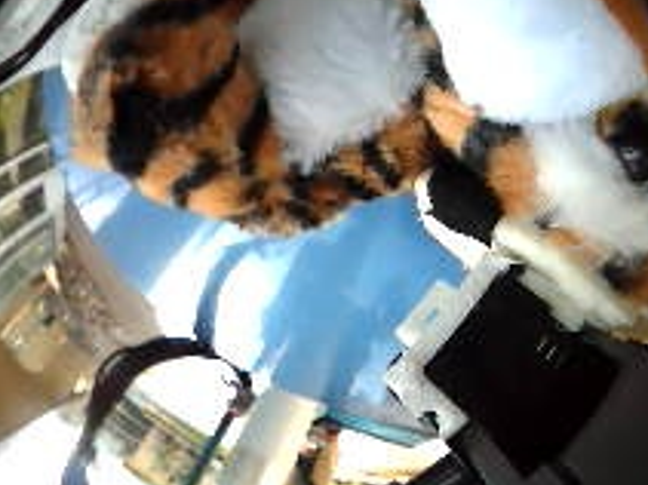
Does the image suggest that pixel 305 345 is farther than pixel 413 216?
Yes

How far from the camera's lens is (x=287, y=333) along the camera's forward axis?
183 millimetres

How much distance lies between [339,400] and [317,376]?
0.051 metres

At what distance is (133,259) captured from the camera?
0.721ft

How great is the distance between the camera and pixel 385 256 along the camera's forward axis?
117 mm

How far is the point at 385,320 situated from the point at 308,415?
280 millimetres

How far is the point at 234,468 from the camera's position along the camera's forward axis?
205 millimetres

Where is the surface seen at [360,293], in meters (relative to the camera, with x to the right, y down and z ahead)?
(0.022, 0.030, 0.135)

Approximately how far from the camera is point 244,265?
0.515 feet

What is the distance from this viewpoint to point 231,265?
0.530ft

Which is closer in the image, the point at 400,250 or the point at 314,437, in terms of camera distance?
the point at 400,250

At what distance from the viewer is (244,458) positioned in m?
0.220

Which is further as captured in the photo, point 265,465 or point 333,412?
point 333,412

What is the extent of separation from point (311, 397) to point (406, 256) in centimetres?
22.9

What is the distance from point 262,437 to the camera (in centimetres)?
25.0

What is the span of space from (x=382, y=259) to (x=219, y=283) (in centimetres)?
13.3

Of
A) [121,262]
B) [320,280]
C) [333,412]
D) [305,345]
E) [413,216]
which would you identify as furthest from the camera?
[333,412]

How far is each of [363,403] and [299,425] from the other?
147 millimetres

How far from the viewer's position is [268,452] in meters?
0.234

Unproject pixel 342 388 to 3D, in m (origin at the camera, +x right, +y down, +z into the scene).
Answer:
(0.017, 0.145, 0.205)

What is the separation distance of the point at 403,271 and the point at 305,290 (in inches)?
2.53

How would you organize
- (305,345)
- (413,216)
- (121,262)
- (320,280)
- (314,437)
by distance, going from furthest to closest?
(314,437), (121,262), (305,345), (320,280), (413,216)

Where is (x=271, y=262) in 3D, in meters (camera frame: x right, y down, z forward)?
(-0.033, 0.012, 0.146)
